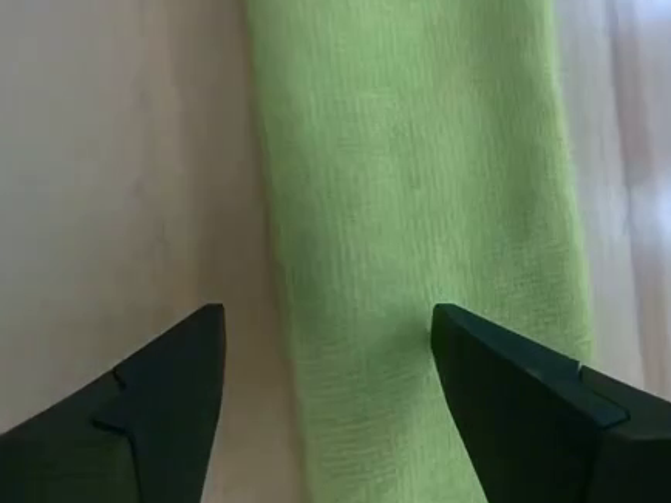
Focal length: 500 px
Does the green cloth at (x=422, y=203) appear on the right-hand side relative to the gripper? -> Yes
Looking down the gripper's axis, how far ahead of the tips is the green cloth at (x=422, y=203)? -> That'd be 22 millimetres.
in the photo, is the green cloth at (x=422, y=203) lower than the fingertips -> No.
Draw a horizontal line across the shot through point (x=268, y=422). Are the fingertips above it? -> Yes.
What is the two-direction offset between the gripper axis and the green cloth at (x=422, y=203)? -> Shift 21 millimetres to the right and 21 millimetres up.
